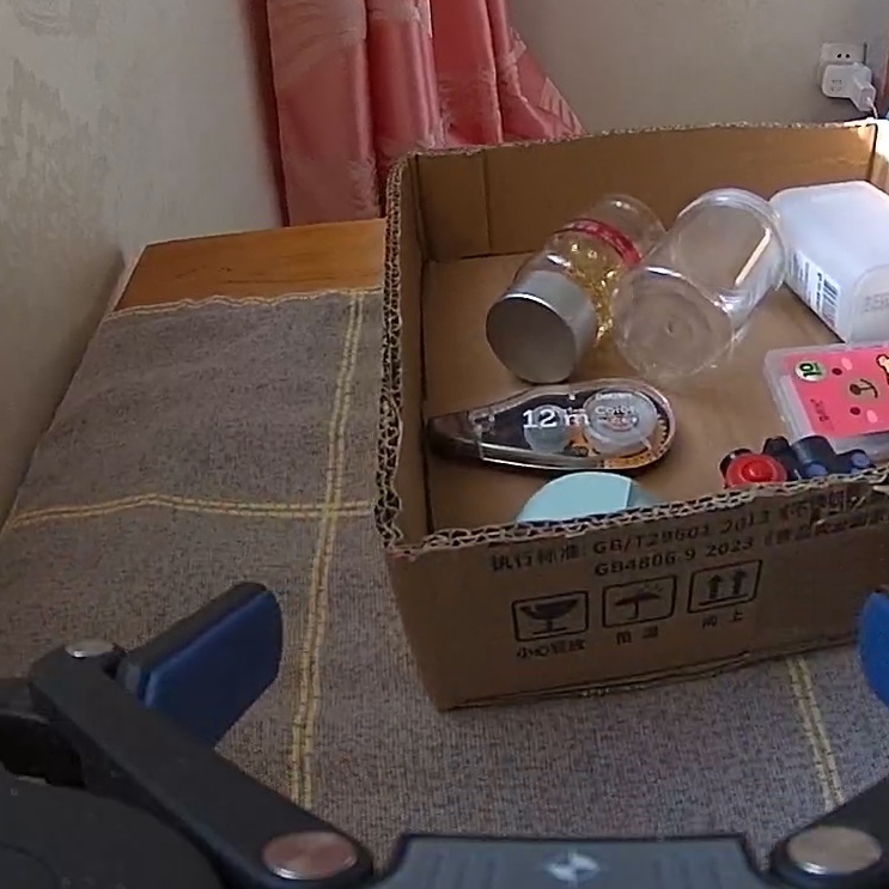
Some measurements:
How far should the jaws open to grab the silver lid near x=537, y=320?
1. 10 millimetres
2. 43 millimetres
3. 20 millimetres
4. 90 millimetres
2
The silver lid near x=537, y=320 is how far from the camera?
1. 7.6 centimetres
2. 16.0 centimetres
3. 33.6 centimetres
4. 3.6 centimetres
3
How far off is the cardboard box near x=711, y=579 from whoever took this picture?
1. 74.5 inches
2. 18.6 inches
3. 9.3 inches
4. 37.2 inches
3
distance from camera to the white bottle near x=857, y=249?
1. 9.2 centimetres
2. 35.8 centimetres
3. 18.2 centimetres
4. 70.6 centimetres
2
